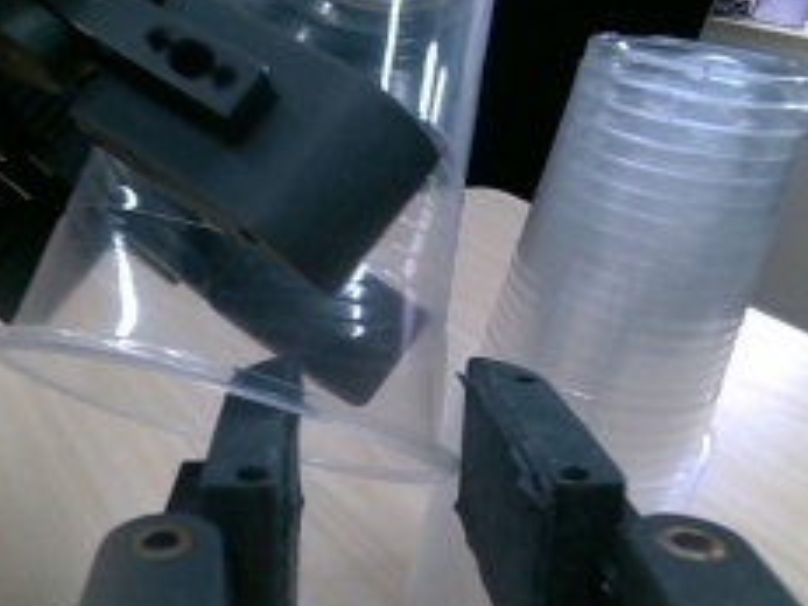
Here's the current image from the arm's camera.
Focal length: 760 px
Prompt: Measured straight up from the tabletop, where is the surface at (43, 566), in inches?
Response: 0.0 inches

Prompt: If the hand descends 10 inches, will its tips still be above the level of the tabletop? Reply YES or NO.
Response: NO

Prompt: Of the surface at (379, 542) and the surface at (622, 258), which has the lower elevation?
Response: The surface at (379, 542)

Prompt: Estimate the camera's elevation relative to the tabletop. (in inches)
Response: 8.0 inches

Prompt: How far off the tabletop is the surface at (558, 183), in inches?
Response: 6.1 inches

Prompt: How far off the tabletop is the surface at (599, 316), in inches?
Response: 5.1 inches

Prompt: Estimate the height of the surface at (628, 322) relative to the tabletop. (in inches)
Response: 5.1 inches

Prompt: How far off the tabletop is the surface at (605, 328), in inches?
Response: 5.0 inches

